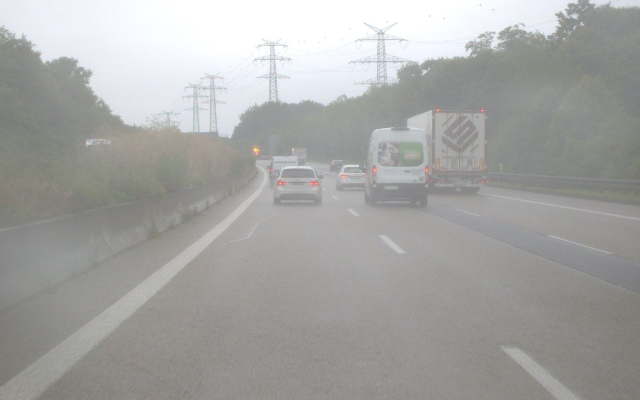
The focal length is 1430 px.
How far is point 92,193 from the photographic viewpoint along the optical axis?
20.8 metres

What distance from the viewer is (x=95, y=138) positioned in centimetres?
3159

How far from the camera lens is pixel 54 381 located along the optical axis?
9866 millimetres

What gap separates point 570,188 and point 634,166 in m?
5.11

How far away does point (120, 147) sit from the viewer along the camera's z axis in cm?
3225

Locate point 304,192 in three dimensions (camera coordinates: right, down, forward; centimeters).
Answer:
(-53, -27, 5035)

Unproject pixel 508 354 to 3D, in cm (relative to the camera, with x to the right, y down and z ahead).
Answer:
(150, 122, 1143)

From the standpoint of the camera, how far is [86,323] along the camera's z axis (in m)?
13.2

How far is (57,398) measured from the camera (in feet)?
30.4

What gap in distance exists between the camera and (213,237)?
1104 inches

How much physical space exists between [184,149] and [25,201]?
22977 millimetres

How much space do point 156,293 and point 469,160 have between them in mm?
50474

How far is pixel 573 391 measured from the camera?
970 centimetres

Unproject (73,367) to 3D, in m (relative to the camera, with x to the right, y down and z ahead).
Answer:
(-1.83, 1.23, 10.60)

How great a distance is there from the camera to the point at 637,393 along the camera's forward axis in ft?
31.5

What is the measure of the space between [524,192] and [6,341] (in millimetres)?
55409

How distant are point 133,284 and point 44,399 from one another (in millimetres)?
8431
